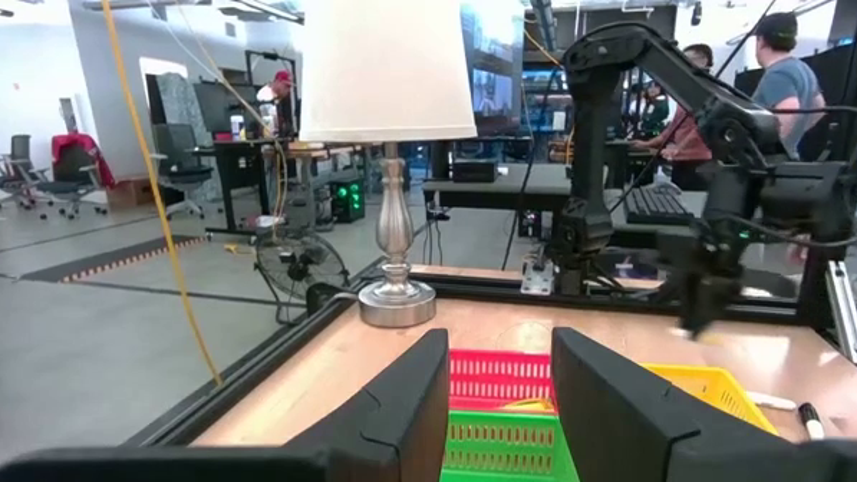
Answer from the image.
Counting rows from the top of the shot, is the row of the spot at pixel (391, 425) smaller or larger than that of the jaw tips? The row number is larger for the spot at pixel (391, 425).
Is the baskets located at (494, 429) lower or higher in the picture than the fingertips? The baskets located at (494, 429) is lower in the picture.
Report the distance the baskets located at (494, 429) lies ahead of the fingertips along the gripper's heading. About 236 mm, forward only.
